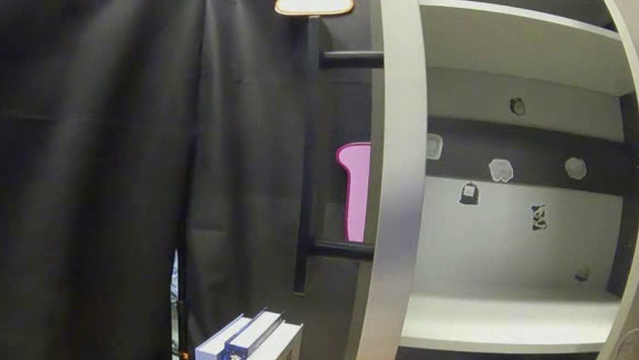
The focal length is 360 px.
How far does point [232, 181] sit from the grey cabinet @ [503, 318]?
1. 57.2 centimetres 2. 28.0 centimetres
Answer:
1
how far away is point [10, 201] from the camera in this shot
1. 16.3 centimetres 2. 31.1 centimetres 3. 8.5 centimetres
Answer:
2
Please determine how far apart point [177, 300] and point [70, 169] are.
1. 42.0 centimetres 2. 62.7 centimetres 3. 93.6 centimetres
Answer:
1
What distance is the grey cabinet @ [503, 318] from the camera at?
1. 27.9 centimetres 2. 41.6 centimetres
Answer:
2
what depth is point [458, 313] at
1. 21.4 centimetres 2. 43.5 centimetres
Answer:
2
